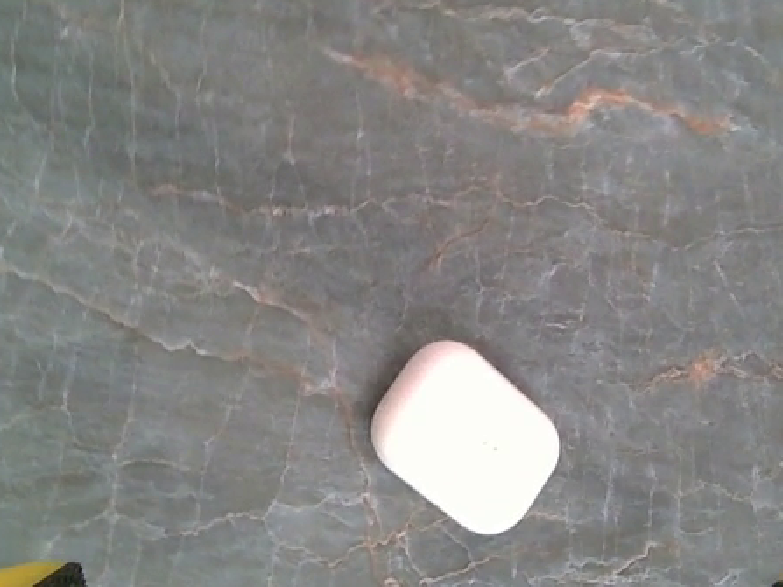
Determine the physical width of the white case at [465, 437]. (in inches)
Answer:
about 2.3 inches
